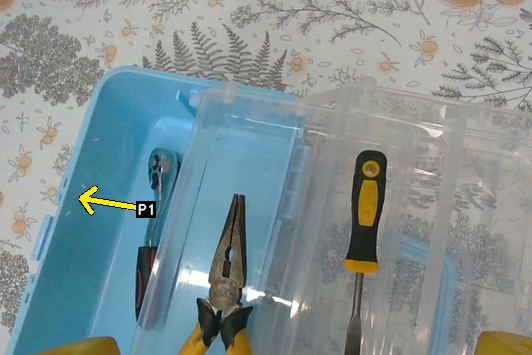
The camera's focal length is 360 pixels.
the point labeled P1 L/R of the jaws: Left
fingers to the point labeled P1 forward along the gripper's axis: 17.1 cm
